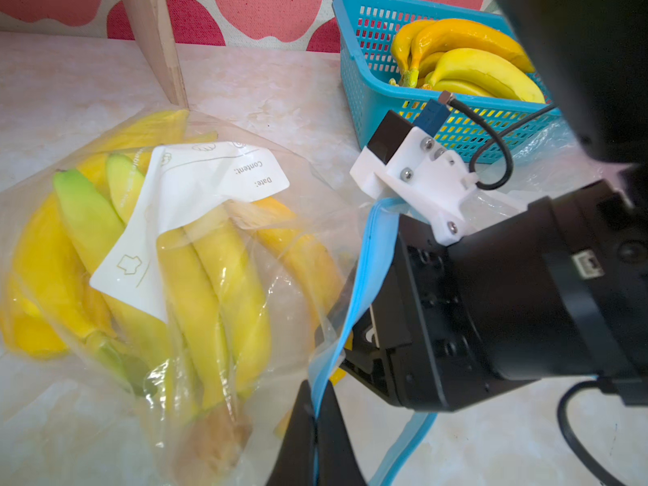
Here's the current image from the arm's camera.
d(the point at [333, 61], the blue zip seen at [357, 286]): 20.3 in.
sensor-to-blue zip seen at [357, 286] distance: 3.8 in.
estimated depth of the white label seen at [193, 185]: 6.7 in.
